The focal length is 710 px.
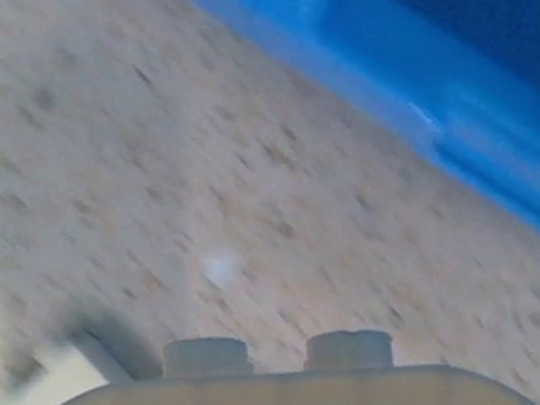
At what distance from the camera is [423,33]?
0.419 ft

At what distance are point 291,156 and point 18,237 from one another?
0.075 metres

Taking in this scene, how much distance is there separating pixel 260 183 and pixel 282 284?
0.027m

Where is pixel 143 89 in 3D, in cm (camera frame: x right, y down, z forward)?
(-3.3, -2.9, 18.7)

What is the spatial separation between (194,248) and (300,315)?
0.033 meters

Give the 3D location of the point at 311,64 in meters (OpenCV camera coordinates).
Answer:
(0.008, -0.028, 0.146)

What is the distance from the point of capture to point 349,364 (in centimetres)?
7.9

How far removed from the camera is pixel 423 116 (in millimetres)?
130

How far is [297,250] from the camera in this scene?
7.21 inches

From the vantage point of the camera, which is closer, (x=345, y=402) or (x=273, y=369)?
(x=345, y=402)

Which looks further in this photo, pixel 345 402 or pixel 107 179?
pixel 107 179

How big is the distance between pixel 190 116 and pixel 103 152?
2.5 cm

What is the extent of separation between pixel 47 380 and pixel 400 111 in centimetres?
10.5

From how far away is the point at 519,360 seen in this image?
17.9cm

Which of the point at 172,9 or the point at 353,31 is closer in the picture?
the point at 353,31

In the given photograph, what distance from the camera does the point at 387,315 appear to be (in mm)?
181

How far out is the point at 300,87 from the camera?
7.27 inches

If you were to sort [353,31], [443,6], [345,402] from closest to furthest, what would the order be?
[345,402]
[353,31]
[443,6]

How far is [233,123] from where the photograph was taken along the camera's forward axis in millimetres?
185

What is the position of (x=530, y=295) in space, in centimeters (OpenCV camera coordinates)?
(6.7, 2.4, 17.9)

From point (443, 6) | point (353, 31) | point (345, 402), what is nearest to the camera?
point (345, 402)

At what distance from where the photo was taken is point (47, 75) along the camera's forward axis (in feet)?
0.619

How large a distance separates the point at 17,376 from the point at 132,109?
0.077 m
